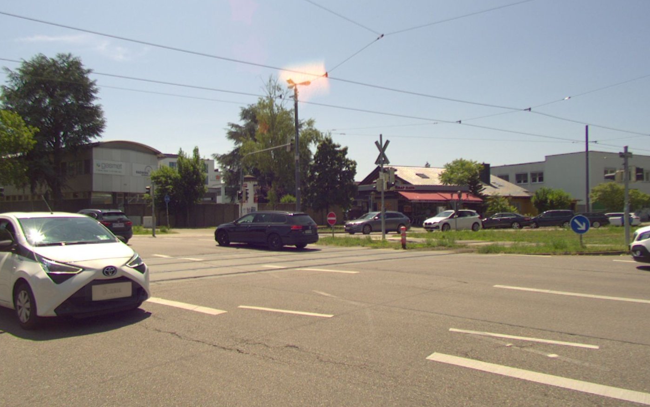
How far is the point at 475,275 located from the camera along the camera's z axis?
10.3 meters

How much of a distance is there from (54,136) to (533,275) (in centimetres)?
4805

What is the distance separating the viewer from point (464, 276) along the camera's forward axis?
9970 millimetres

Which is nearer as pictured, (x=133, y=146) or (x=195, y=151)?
(x=195, y=151)

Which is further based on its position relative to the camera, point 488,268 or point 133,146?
point 133,146

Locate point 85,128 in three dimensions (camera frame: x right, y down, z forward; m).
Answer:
(-25.71, -7.85, 47.43)

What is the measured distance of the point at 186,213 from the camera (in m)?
44.8

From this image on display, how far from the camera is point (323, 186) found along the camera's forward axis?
42.4 meters

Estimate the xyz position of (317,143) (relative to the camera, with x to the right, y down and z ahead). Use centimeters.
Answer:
(-79, -548, 4400)

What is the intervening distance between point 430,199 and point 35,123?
40.2m

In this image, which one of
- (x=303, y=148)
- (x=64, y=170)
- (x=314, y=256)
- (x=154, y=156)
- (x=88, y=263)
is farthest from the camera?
(x=154, y=156)

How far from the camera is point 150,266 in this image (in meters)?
12.5

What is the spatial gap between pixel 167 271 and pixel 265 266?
8.42 feet

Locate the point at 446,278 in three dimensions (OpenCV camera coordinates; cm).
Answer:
(239, 145, 961)

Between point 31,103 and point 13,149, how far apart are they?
9649 millimetres

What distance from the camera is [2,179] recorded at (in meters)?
37.4

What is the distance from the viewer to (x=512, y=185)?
2999 inches

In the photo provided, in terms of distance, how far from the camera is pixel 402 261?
13334 millimetres

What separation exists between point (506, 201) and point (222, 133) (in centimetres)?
4344

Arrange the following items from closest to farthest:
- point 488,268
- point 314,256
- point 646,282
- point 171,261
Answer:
1. point 646,282
2. point 488,268
3. point 171,261
4. point 314,256

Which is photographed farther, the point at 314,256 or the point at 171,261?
the point at 314,256

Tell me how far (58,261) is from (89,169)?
47.3 metres

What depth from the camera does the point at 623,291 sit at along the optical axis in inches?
328
